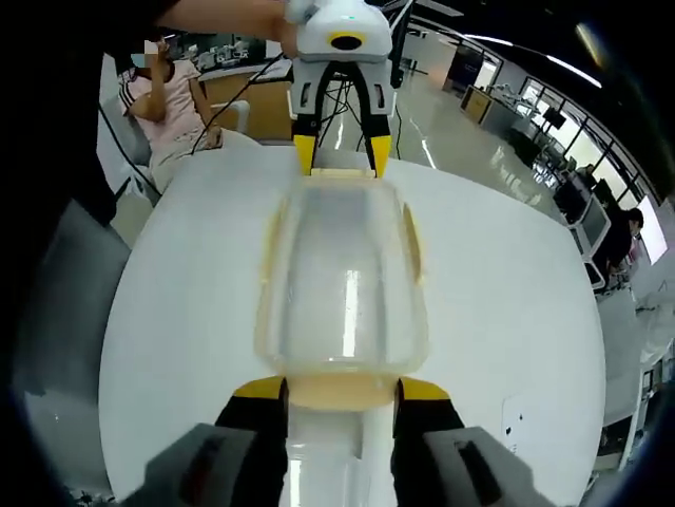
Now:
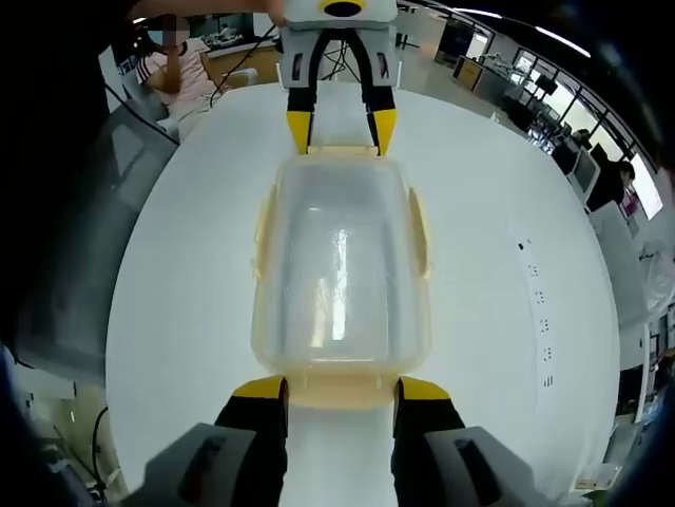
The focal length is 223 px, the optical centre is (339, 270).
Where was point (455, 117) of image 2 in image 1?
[478, 213]
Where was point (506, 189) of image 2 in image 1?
[520, 343]
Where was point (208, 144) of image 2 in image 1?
[154, 277]
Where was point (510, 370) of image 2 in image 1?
out of view
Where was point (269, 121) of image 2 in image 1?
[224, 248]
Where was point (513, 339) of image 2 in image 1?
out of view
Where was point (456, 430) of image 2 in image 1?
on the gripper
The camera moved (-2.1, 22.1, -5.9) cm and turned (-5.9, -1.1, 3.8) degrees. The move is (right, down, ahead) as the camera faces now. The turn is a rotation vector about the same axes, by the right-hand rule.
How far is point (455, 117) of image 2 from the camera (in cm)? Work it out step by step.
Same point in image 1: (478, 213)
Lens distortion: too large to triangulate
Depth ≈ 41.1 cm
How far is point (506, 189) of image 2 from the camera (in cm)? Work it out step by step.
Same point in image 1: (520, 343)
Lens distortion: too large to triangulate
Depth ≈ 31.0 cm
